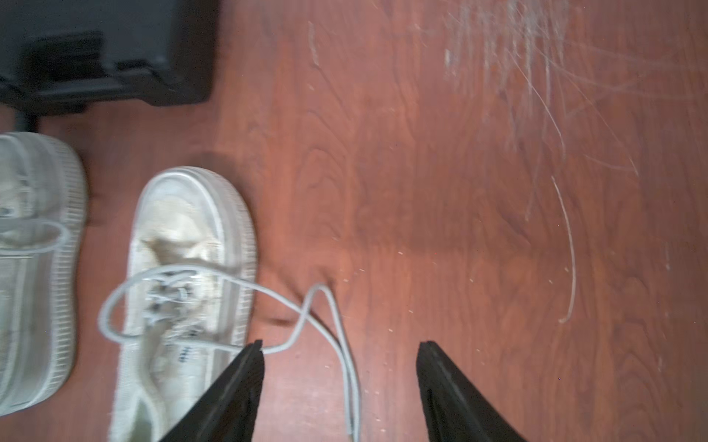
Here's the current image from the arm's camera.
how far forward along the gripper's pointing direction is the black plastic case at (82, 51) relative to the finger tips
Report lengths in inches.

8.9in

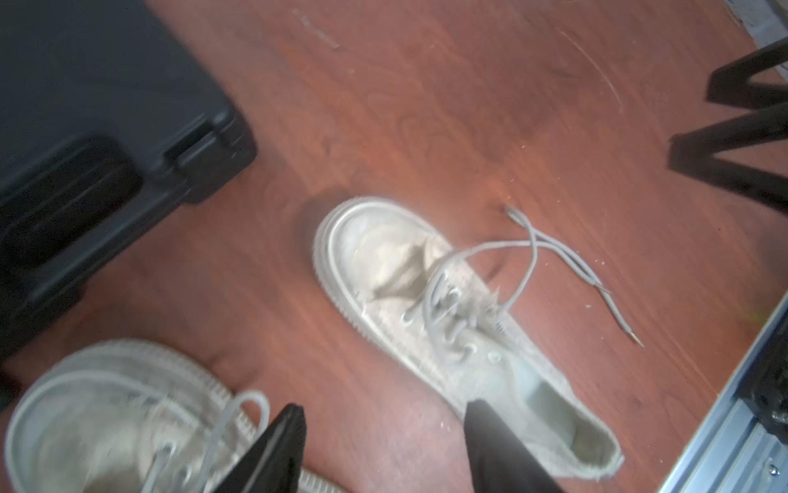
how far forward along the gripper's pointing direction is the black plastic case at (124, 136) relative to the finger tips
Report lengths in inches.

4.5in

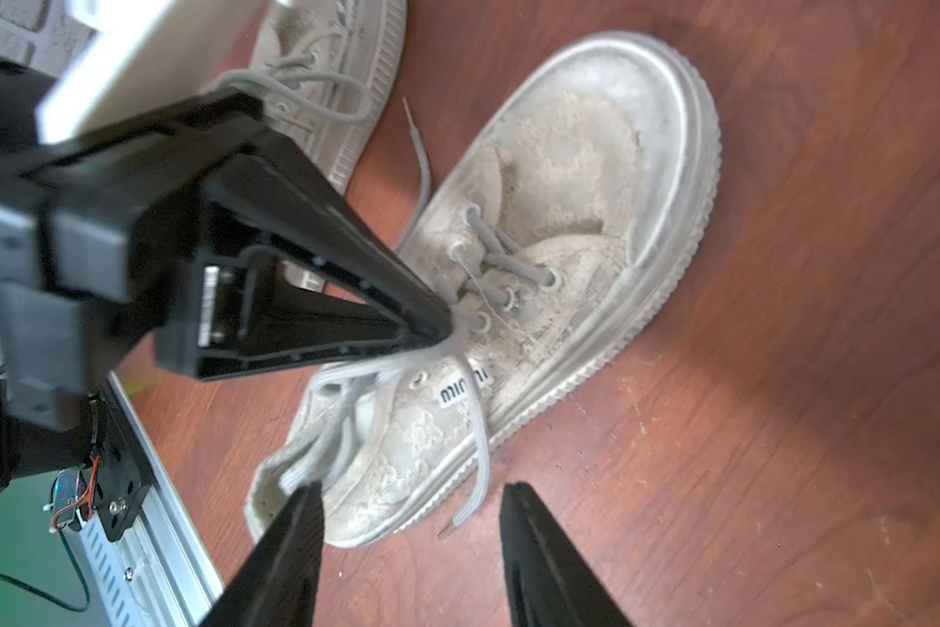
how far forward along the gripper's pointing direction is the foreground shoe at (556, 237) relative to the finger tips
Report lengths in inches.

3.2in

